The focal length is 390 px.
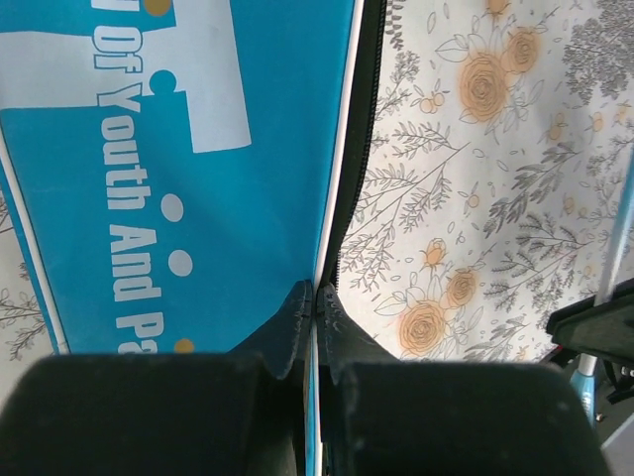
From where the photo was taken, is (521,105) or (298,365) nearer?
(298,365)

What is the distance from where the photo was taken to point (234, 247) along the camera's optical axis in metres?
0.162

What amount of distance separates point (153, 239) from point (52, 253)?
1.82 inches

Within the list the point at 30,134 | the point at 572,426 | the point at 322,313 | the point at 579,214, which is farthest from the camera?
the point at 579,214

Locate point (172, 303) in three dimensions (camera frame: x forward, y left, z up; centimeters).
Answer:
(17.1, 6.5, -2.8)

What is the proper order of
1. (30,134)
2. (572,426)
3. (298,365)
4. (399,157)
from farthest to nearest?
(399,157) > (30,134) > (298,365) > (572,426)

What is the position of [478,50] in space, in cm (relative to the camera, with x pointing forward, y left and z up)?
(25.3, -10.6, 12.7)

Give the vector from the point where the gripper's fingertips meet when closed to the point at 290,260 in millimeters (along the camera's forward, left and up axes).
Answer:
(3, 9, 12)

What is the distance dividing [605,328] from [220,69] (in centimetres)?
23.3

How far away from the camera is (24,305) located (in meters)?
0.187

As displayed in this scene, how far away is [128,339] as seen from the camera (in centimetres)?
17.5

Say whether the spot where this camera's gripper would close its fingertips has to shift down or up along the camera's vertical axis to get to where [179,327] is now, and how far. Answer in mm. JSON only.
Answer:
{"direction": "down", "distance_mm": 19}

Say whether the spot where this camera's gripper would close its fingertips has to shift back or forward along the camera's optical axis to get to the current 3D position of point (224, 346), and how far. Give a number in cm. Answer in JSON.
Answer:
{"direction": "forward", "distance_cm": 2.1}

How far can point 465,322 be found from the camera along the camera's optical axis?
0.964ft

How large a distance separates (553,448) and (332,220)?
116 mm

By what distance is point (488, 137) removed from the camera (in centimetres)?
27.0

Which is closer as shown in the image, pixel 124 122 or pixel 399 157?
pixel 124 122

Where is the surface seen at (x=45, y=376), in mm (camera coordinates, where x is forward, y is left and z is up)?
(33, 24, -12)

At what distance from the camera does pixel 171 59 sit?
0.528 feet

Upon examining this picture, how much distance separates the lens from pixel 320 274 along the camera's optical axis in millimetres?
139

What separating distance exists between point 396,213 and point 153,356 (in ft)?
0.758

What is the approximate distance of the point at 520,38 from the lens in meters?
0.264

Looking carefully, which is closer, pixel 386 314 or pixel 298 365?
pixel 298 365

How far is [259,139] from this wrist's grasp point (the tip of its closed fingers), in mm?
65

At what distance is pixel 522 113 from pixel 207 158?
23.3 centimetres

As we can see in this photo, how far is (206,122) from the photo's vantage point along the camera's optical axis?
6.35 inches

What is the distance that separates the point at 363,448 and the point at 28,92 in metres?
0.196
